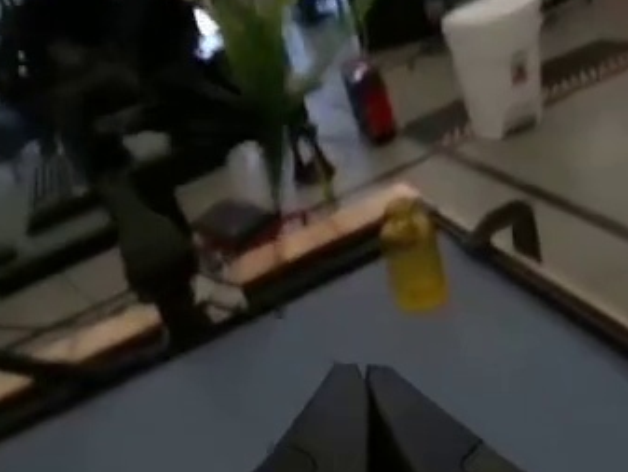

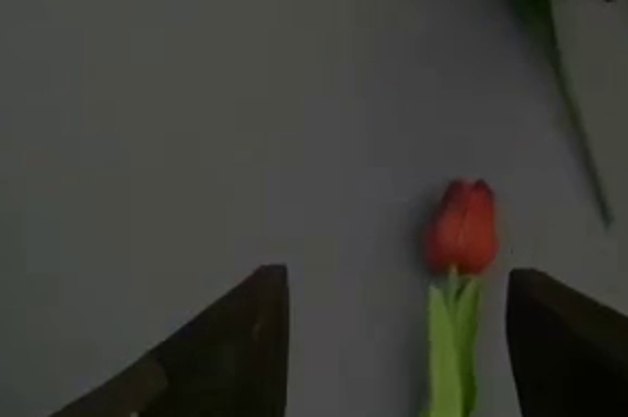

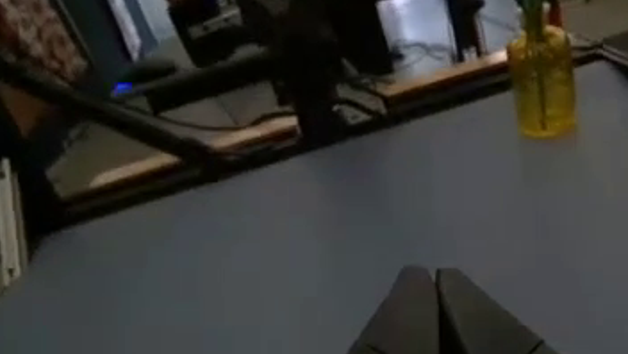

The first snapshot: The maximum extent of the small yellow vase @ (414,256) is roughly 13.3 centimeters.
